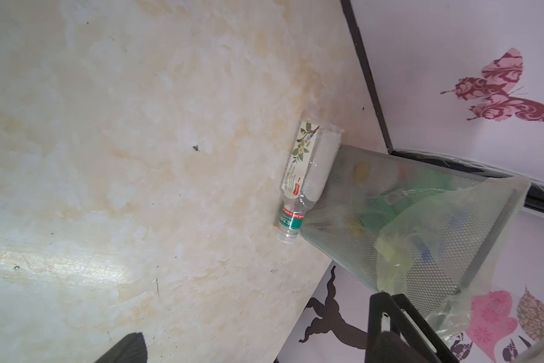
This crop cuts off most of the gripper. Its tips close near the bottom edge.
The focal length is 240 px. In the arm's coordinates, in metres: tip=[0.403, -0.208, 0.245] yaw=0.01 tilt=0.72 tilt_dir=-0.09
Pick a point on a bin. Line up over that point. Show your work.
Bin: at (435, 212)
Spot straight below the gripper: (102, 168)
Gap right in the picture ≈ 0.319 m
Gap up in the picture ≈ -0.073 m
Picture right, in the arm's axes = (cos(yaw), sin(yaw)) = (cos(0.01), sin(0.01)) = (1.000, 0.010)
Picture up, in the arm's axes = (-sin(yaw), cos(yaw)) = (-0.010, 1.000)
Move = gap right · picture right + gap up · picture up = 0.319 · (1.000, 0.010) + (-0.073) · (-0.010, 1.000) = (0.320, -0.070) m
Target = tip + move = (0.403, -0.208) + (0.320, -0.070) = (0.723, -0.278) m
Distance to move = √(0.320² + (-0.070)²) = 0.328 m
Lined up before the move (within 0.02 m)? 0.328 ≥ 0.02, so no
